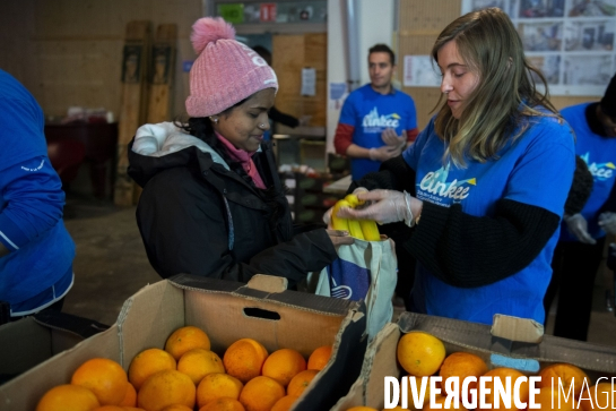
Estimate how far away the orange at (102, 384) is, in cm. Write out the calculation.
Endpoints: (79, 366), (124, 397)
Actual size ≈ 8.9 cm
Apparent size = sqrt((124 - 79)^2 + (397 - 366)^2) = 55 px
Focal length ≈ 530 px
Depth = focal length * actual size / apparent size = 530 * 8.9 / 55 = 85.8 cm
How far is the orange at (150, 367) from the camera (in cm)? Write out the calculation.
Endpoints: (128, 379), (172, 355)
Actual size ≈ 9.0 cm
Apparent size = sqrt((172 - 128)^2 + (379 - 355)^2) = 50 px
Depth = focal length * actual size / apparent size = 530 * 9.0 / 50 = 95.4 cm
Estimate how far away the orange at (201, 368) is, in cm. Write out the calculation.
Endpoints: (180, 371), (218, 355)
Actual size ≈ 7.6 cm
Apparent size = sqrt((218 - 180)^2 + (371 - 355)^2) = 41 px
Depth = focal length * actual size / apparent size = 530 * 7.6 / 41 = 98.2 cm
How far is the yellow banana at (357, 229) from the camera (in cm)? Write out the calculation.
Endpoints: (352, 219), (358, 239)
Actual size ≈ 5.8 cm
Apparent size = sqrt((358 - 352)^2 + (239 - 219)^2) = 21 px
Depth = focal length * actual size / apparent size = 530 * 5.8 / 21 = 146.4 cm
